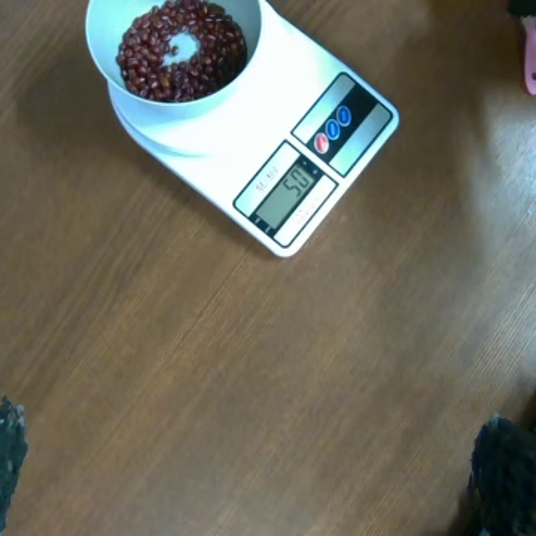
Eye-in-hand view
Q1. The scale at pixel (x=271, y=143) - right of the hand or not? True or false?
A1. true

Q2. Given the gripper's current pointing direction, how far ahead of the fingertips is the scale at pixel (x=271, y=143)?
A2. around 0.311 meters

